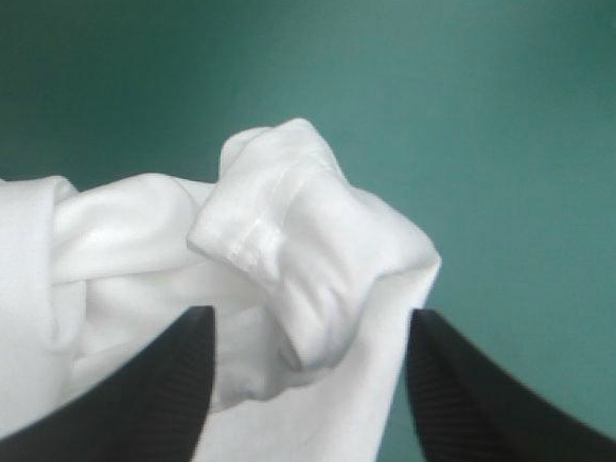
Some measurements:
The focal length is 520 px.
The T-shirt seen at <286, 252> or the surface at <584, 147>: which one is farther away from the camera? The surface at <584, 147> is more distant.
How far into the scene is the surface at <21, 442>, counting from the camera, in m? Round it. 0.07 metres or so.
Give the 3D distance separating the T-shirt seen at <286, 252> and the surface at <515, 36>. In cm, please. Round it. Best guess: 16 centimetres.
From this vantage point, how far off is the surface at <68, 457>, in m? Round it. Roughly 0.06 metres from the viewpoint.
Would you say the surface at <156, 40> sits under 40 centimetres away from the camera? yes
